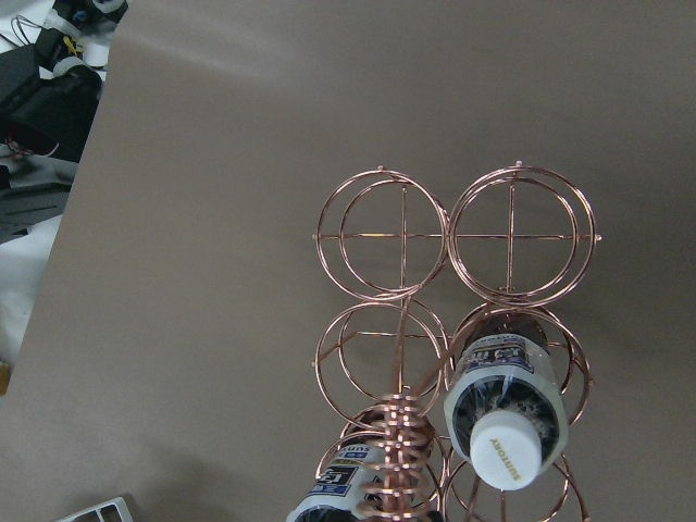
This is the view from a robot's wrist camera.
<question>Depth check: is pixel (533, 69) in front of pixel (124, 467) from the camera's point of view?</question>
<answer>Yes.</answer>
<question>distance from pixel (287, 71) to pixel (124, 467)? Roughly is fine.</question>
<answer>48 cm.</answer>
<question>How far into the scene is pixel (113, 117), counting from the camera? Roughly is fine.</question>
<answer>57 cm.</answer>
<question>Camera distance of pixel (287, 71)? Roughly is fine.</question>
<answer>54 cm.</answer>
<question>What's the length of the vector from pixel (533, 69) to pixel (133, 131)? Roughly is fine.</question>
<answer>43 cm.</answer>
<question>the depth at pixel (114, 497)? Roughly is fine.</question>
<answer>58 cm.</answer>
